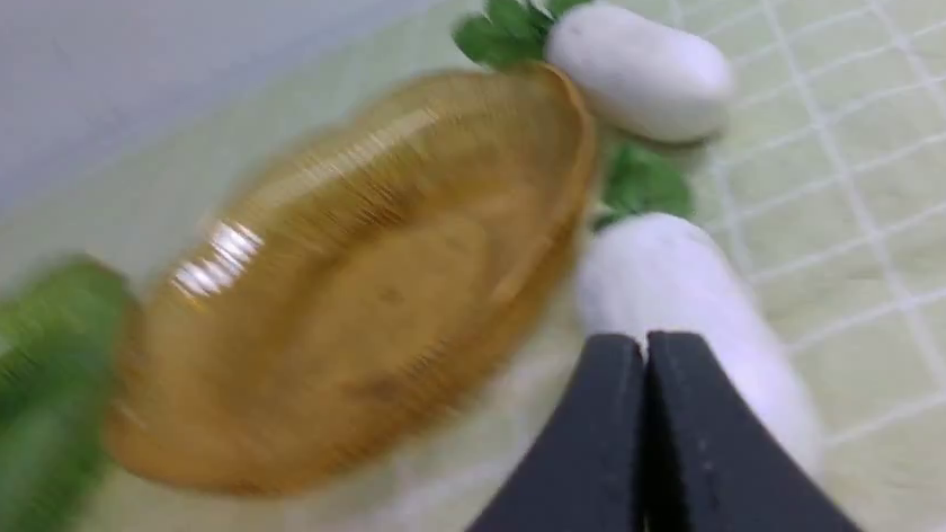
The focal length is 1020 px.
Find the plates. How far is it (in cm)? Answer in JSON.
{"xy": [364, 274], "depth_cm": 51.1}
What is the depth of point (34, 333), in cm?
57.6
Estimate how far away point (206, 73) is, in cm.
83.8
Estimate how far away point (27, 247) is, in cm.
78.1
